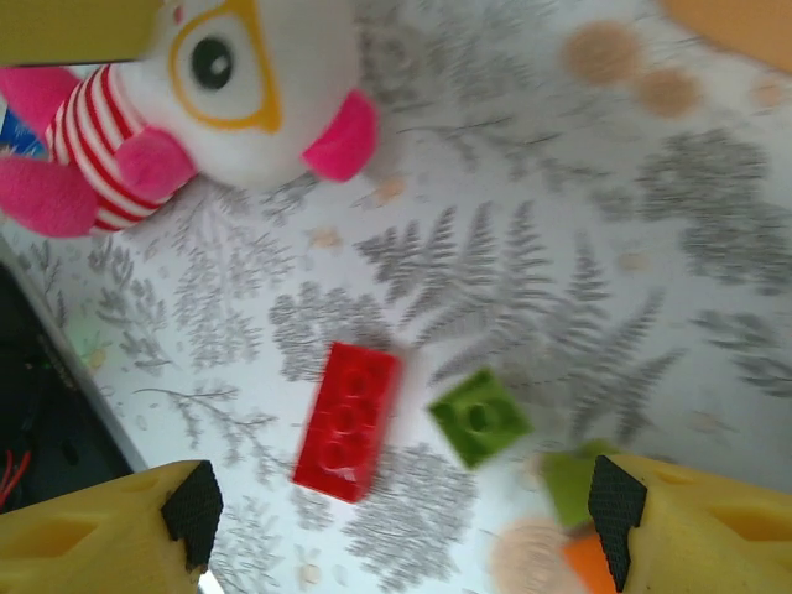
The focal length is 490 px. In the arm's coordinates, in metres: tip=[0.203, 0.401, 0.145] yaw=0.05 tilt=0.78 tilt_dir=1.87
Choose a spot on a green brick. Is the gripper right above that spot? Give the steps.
Green brick: pixel (482, 416)
Going straight down, the gripper lands at: (466, 466)
Error right in the picture ≈ 0.008 m
Error up in the picture ≈ 0.019 m
Picture right, in the arm's axes = (cos(yaw), sin(yaw)) = (cos(0.05), sin(0.05)) = (0.999, 0.050)
Picture up, in the arm's axes = (-sin(yaw), cos(yaw)) = (-0.050, 0.999)
Move = error right · picture right + error up · picture up = 0.008 · (0.999, 0.050) + 0.019 · (-0.050, 0.999) = (0.007, 0.019) m
Goal = tip + move = (0.203, 0.401) + (0.007, 0.019) = (0.210, 0.420) m
Distance to move = √(0.007² + 0.019²) = 0.02025 m
Lined up (within 0.02 m)? 0.02025 ≥ 0.02, so no
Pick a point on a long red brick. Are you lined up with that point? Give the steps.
Long red brick: pixel (348, 421)
Going straight down, the gripper lands at: (466, 466)
Error right in the picture ≈ -0.050 m
Error up in the picture ≈ 0.019 m
Picture right, in the arm's axes = (cos(yaw), sin(yaw)) = (cos(0.05), sin(0.05)) = (0.999, 0.050)
Picture up, in the arm's axes = (-sin(yaw), cos(yaw)) = (-0.050, 0.999)
Move = error right · picture right + error up · picture up = -0.050 · (0.999, 0.050) + 0.019 · (-0.050, 0.999) = (-0.051, 0.016) m
Goal = tip + move = (0.203, 0.401) + (-0.051, 0.016) = (0.152, 0.417) m
Distance to move = √((-0.051)² + 0.016²) = 0.053 m
Lined up (within 0.02 m)? 0.053 ≥ 0.02, so no
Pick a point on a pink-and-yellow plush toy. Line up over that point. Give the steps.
Pink-and-yellow plush toy: pixel (210, 88)
Going straight down, the gripper lands at: (466, 466)
Error right in the picture ≈ -0.093 m
Error up in the picture ≈ 0.154 m
Picture right, in the arm's axes = (cos(yaw), sin(yaw)) = (cos(0.05), sin(0.05)) = (0.999, 0.050)
Picture up, in the arm's axes = (-sin(yaw), cos(yaw)) = (-0.050, 0.999)
Move = error right · picture right + error up · picture up = -0.093 · (0.999, 0.050) + 0.154 · (-0.050, 0.999) = (-0.101, 0.149) m
Goal = tip + move = (0.203, 0.401) + (-0.101, 0.149) = (0.102, 0.550) m
Distance to move = √((-0.101)² + 0.149²) = 0.180 m
Lined up already (within 0.02 m)? 0.180 ≥ 0.02, so no
